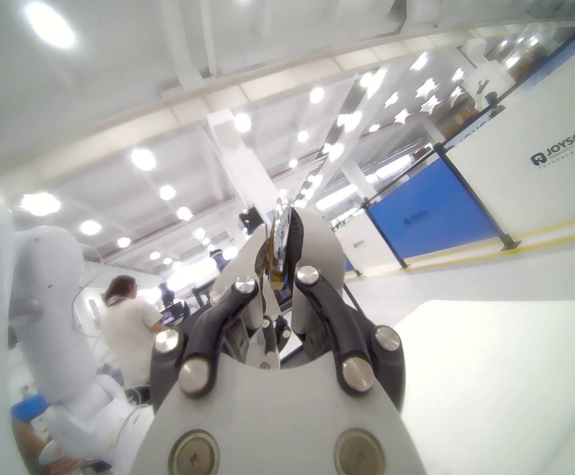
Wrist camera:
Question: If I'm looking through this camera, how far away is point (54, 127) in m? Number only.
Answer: 2.64

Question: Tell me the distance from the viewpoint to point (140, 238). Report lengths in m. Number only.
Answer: 5.39

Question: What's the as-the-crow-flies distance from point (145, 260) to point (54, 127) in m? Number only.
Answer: 4.22

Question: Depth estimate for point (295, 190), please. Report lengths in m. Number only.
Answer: 6.57

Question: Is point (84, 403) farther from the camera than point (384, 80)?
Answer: no

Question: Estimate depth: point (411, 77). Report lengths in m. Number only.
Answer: 4.67

